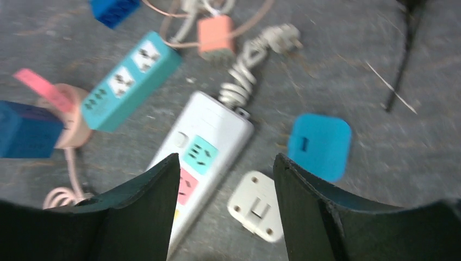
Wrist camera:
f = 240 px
(1) Express the blue cube socket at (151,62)'s location in a fingertip-centered frame whose axes match the camera (x right, y down, z forward). Units: cm.
Solution: (-10.0, -10.6, 15.4)
